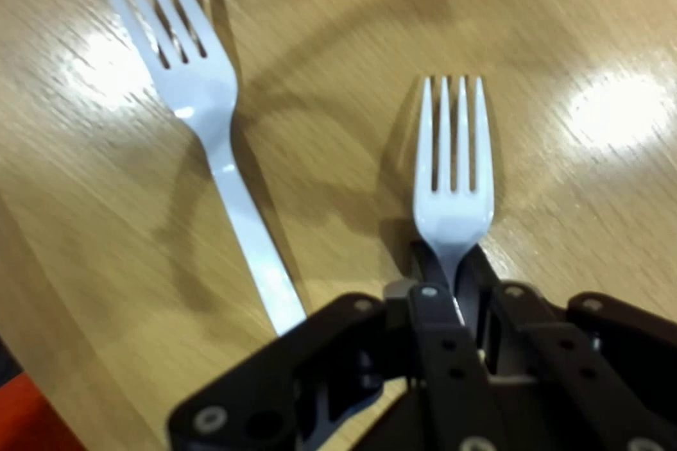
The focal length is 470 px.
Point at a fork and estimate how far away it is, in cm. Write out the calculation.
Location: (452, 211)
Opposite edges: (414, 185), (493, 185)
Apparent span = 493 − 414 = 79 px
True span ≈ 2.7 cm
Depth = focal length × true span ÷ apparent span = 470 × 2.7 ÷ 79 = 16.1 cm
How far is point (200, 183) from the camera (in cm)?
16.5
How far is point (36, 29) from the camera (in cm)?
14.6
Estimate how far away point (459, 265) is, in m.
0.16
